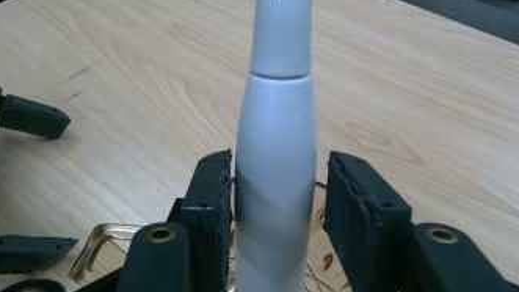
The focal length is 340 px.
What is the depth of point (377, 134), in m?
0.256
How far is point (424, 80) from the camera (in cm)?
28.9
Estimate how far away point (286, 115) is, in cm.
8.4
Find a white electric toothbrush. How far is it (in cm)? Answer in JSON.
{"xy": [275, 168], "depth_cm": 8.7}
